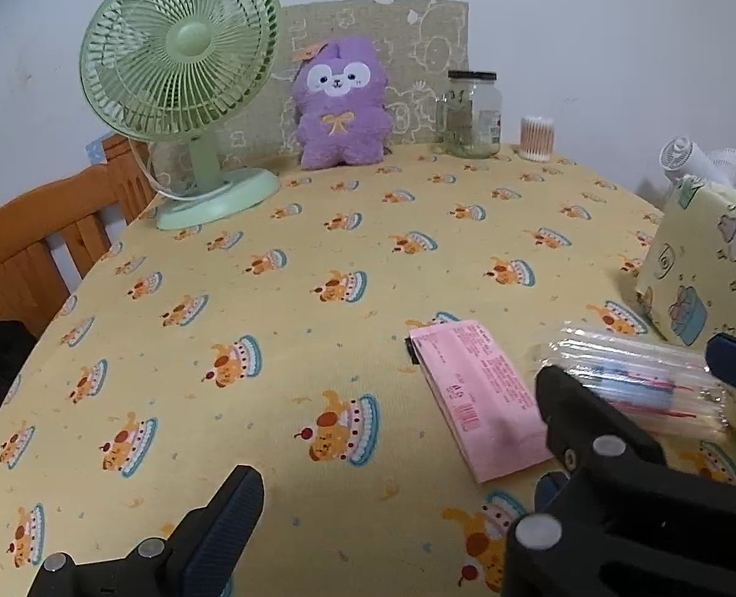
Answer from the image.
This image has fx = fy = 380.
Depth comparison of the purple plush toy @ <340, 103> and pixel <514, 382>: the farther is the purple plush toy @ <340, 103>.
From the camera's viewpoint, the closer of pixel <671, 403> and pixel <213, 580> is pixel <213, 580>.
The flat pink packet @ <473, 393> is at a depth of 16 centimetres.
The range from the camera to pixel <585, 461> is 6 centimetres.
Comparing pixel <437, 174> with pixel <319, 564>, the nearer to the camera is pixel <319, 564>.
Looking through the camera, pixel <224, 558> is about 7 centimetres away.
